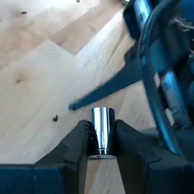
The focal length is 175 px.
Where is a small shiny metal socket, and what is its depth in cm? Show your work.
Location: (102, 128)
Endpoints: (101, 107), (101, 157)
Apparent size = 157 - 107 = 50 px
True size ≈ 2.7 cm
Depth = focal length × true size / apparent size = 175 × 2.7 / 50 = 9.5 cm
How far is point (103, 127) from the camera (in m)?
0.095
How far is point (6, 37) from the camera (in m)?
0.206
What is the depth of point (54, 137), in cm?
15.7
